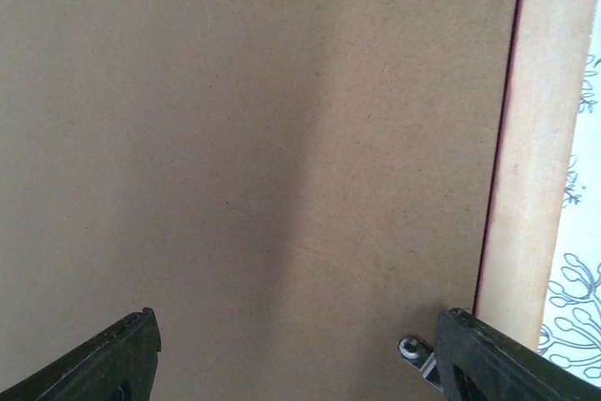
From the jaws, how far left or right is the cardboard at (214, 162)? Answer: left 27 millimeters
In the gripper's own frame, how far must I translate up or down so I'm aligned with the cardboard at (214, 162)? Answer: up 31 millimeters
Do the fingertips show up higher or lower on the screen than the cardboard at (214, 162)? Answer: lower
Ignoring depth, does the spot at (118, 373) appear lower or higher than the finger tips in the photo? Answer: lower
